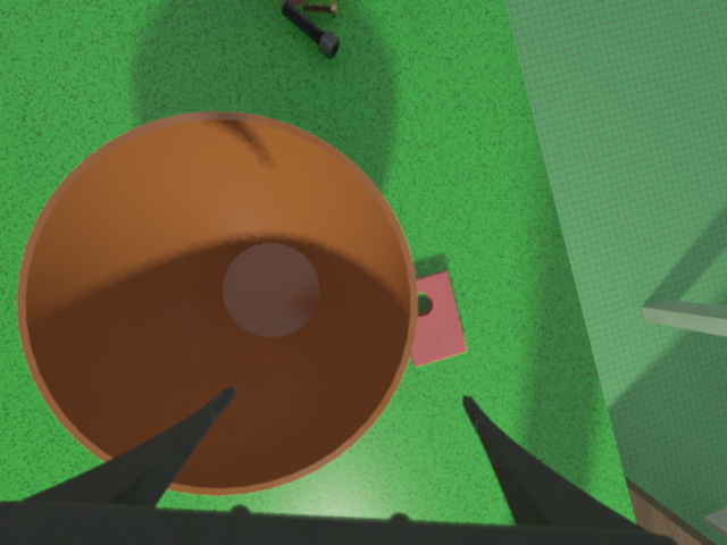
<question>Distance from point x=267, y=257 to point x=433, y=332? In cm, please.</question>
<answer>Roughly 17 cm.</answer>
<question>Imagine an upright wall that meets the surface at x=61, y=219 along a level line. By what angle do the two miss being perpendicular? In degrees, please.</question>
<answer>Roughly 84 degrees.</answer>
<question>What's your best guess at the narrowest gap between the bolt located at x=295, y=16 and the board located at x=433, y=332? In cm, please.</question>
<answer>Roughly 22 cm.</answer>
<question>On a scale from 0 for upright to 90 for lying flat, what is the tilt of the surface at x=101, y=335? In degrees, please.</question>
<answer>Roughly 24 degrees.</answer>
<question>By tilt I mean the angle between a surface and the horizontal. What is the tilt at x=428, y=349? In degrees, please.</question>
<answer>Roughly 0 degrees.</answer>
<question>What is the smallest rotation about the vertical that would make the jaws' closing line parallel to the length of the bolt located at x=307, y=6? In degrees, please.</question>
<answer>Roughly 1 degree.</answer>
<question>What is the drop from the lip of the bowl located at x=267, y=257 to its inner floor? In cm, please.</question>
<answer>Roughly 10 cm.</answer>
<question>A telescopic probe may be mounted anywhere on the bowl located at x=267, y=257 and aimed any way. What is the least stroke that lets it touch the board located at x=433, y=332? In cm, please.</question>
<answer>Roughly 4 cm.</answer>
